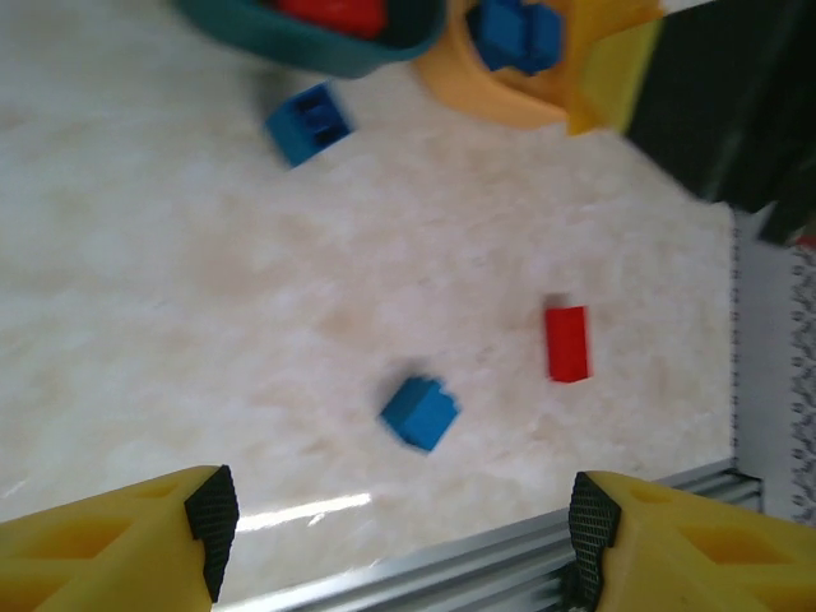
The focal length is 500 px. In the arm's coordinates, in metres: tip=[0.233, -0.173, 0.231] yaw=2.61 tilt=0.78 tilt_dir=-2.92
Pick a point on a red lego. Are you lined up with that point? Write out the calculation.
Red lego: pixel (566, 342)
Where the gripper would land, going straight down: (169, 386)
Gap right in the picture ≈ 0.307 m
Gap up in the picture ≈ 0.023 m
Picture right, in the arm's axes = (cos(yaw), sin(yaw)) = (cos(2.61), sin(2.61)) = (-0.862, 0.507)
Picture up, in the arm's axes = (-sin(yaw), cos(yaw)) = (-0.507, -0.862)
Move = gap right · picture right + gap up · picture up = 0.307 · (-0.862, 0.507) + 0.023 · (-0.507, -0.862) = (-0.276, 0.136) m
Target = tip + move = (0.233, -0.173) + (-0.276, 0.136) = (-0.043, -0.037) m
Length of the move = √((-0.276)² + 0.136²) = 0.308 m
Lined up (within 0.02 m)? 0.308 ≥ 0.02, so no
